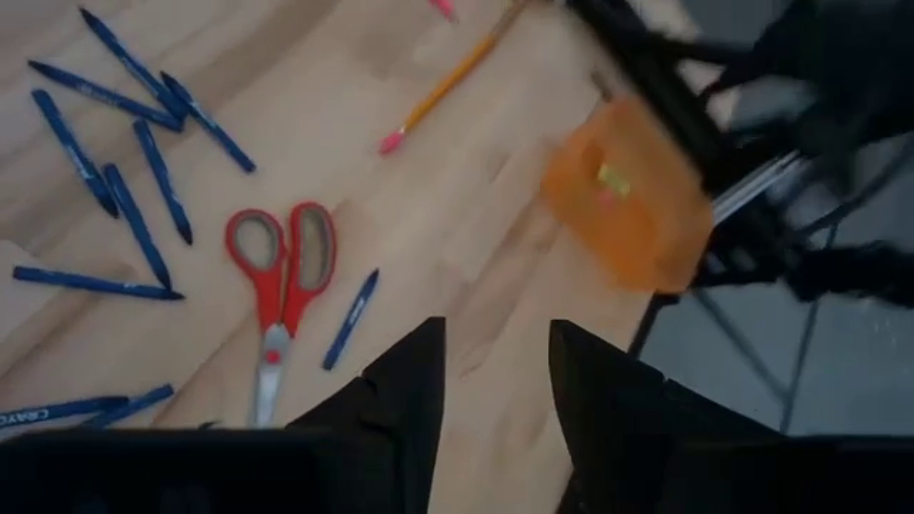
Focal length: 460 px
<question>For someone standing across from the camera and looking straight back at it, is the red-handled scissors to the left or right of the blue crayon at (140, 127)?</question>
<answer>left</answer>
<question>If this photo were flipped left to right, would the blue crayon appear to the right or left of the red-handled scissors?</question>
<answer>right</answer>
